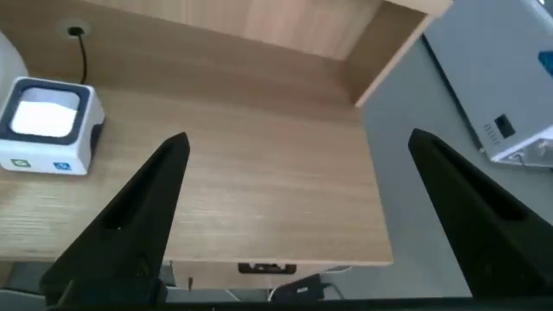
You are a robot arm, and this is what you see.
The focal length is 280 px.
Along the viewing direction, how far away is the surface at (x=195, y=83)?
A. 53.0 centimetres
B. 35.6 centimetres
A
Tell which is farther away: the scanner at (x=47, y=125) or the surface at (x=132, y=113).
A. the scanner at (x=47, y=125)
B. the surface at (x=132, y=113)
B
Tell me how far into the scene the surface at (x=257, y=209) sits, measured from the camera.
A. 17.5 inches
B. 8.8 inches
A
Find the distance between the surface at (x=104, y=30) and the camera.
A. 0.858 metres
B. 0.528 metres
B
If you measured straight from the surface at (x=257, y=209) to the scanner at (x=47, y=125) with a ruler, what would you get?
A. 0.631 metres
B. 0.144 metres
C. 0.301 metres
C
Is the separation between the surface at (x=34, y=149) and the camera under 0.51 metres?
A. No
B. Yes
B
